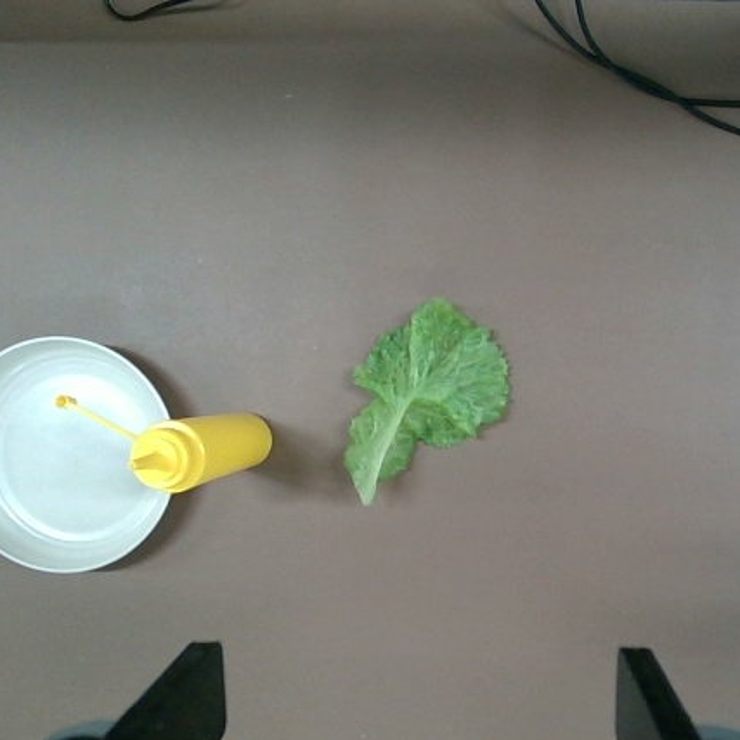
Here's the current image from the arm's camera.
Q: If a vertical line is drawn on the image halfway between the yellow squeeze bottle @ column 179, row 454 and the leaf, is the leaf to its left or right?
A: right
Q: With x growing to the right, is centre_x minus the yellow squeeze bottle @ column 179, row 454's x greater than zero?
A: yes
